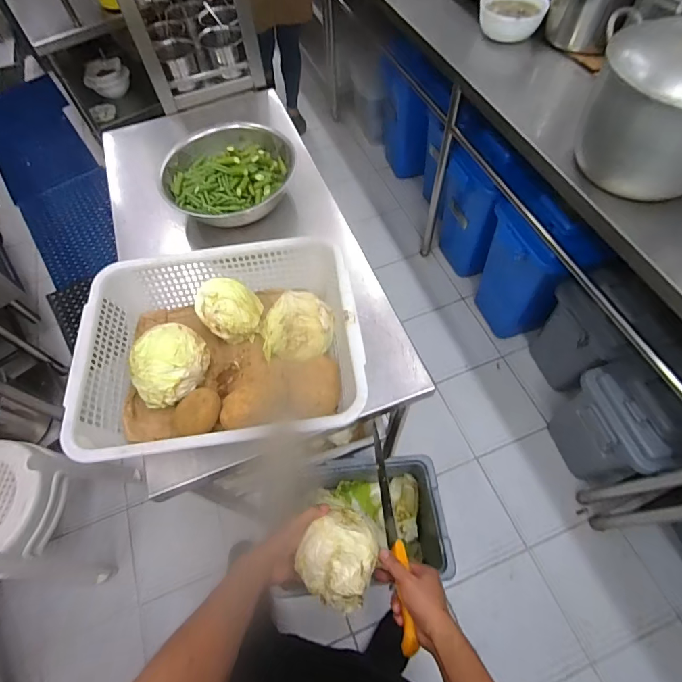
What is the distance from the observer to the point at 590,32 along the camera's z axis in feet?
3.69

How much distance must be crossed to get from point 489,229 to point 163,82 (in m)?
1.17

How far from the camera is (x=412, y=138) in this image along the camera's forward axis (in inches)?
78.87

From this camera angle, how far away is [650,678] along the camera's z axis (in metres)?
1.25

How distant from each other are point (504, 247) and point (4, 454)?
1.68m

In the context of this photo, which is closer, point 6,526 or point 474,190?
point 6,526

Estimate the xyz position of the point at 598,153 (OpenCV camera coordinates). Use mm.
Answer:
(571, -420, 894)

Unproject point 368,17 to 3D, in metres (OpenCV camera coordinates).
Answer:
(0.127, -1.510, 1.814)

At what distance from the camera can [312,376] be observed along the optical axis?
64.8 centimetres

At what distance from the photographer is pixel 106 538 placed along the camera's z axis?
1.42 meters

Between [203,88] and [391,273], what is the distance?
1143 millimetres

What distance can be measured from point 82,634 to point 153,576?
0.24m

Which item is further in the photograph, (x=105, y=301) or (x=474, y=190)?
(x=474, y=190)

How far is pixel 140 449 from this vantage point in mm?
548

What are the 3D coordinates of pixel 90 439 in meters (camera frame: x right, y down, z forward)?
(-0.372, 0.144, 0.597)

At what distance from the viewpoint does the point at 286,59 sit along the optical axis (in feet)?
7.46

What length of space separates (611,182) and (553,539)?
111.9 centimetres

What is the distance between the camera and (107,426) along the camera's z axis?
2.091 feet

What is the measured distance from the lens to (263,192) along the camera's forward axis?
0.89 m

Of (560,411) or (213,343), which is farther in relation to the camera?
(560,411)

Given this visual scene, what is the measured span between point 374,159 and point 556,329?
149.5cm

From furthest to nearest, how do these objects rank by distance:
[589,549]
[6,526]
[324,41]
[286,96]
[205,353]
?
[286,96] → [324,41] → [589,549] → [6,526] → [205,353]

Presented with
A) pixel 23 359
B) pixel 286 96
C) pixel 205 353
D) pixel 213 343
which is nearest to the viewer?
pixel 205 353
